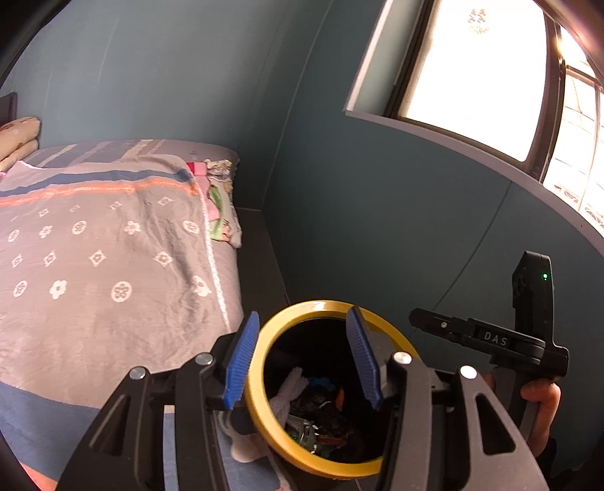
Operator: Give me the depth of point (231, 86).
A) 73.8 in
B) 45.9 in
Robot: B
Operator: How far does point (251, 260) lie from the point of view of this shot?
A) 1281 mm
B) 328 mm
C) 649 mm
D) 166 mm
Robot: A
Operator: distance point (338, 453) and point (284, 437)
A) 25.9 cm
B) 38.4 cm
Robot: A
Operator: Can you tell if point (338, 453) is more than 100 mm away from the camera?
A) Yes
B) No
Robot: A
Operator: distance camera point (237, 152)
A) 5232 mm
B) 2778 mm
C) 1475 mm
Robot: C
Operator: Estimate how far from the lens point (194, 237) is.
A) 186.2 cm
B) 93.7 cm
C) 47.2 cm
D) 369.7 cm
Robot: C
